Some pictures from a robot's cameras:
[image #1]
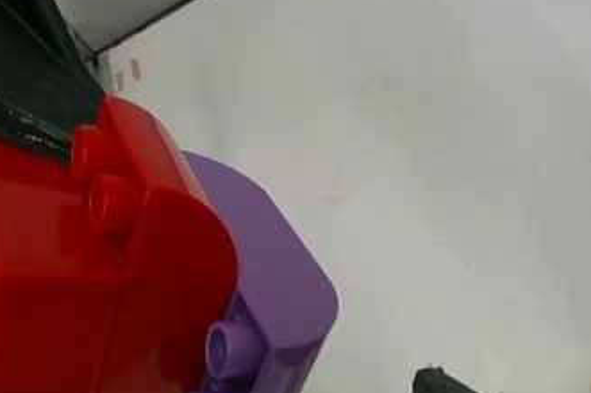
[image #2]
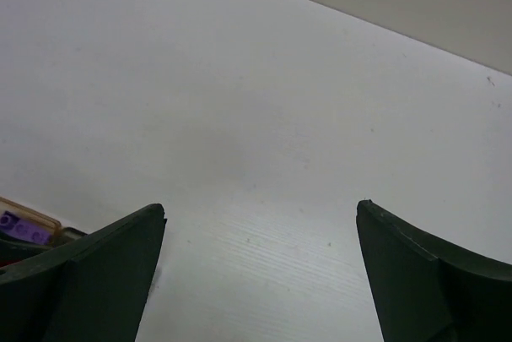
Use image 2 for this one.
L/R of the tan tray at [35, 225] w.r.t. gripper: Left.
